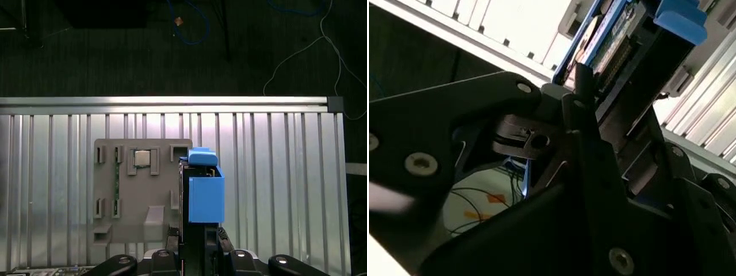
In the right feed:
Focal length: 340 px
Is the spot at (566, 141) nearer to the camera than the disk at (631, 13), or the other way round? the spot at (566, 141)
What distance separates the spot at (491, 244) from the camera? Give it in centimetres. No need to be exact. The depth is 7 centimetres.
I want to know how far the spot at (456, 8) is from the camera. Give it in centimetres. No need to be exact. I'd estimate 48 centimetres.
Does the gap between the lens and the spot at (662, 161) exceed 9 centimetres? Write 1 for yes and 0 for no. 1
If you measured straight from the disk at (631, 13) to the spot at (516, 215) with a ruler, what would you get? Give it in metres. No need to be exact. Close to 0.10 metres.
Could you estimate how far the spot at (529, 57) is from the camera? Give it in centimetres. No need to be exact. I'd estimate 51 centimetres.
